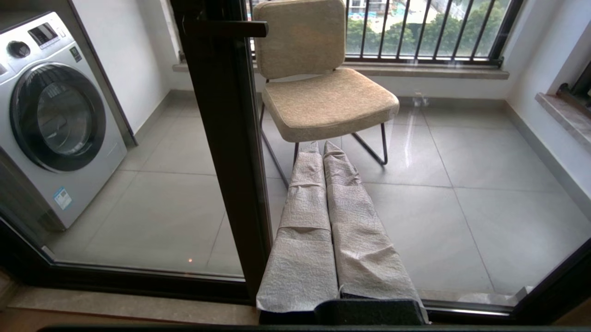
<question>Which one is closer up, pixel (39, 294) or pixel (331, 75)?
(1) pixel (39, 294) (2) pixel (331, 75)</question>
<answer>(1) pixel (39, 294)</answer>
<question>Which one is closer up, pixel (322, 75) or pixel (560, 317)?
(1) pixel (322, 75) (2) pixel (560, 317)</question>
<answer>(2) pixel (560, 317)</answer>
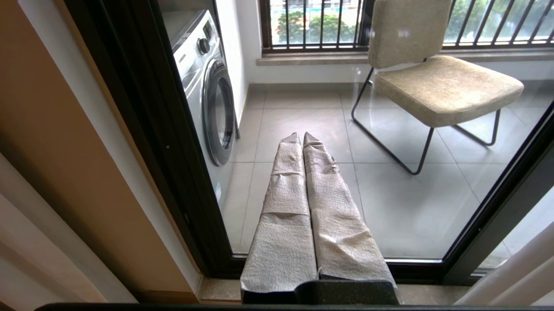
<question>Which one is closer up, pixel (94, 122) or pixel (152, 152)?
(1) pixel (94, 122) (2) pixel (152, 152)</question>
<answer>(1) pixel (94, 122)</answer>
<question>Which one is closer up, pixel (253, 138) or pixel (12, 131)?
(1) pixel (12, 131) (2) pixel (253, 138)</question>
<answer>(1) pixel (12, 131)</answer>
